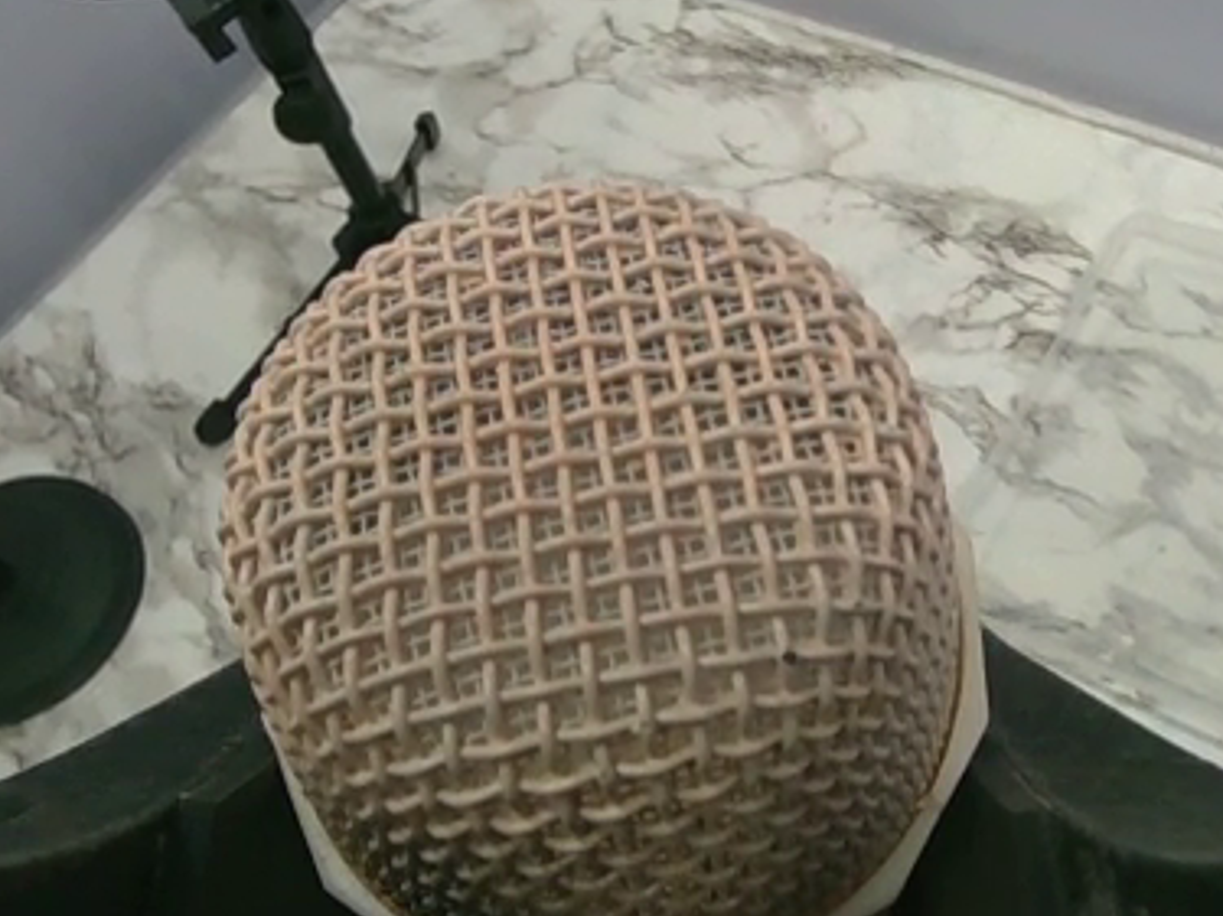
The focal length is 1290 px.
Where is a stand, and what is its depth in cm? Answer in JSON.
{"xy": [14, 591], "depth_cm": 52.0}
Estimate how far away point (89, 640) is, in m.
0.507
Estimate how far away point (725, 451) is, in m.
0.077
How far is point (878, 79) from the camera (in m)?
0.626
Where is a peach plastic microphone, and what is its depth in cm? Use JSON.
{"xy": [595, 555], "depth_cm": 7.4}
